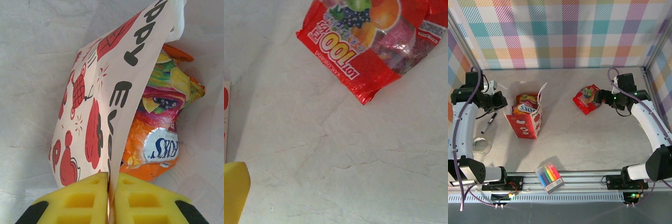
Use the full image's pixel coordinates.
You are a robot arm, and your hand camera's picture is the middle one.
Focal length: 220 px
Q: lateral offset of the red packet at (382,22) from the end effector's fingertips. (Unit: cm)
Right by 2.7cm.
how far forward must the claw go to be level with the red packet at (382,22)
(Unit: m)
0.172m.
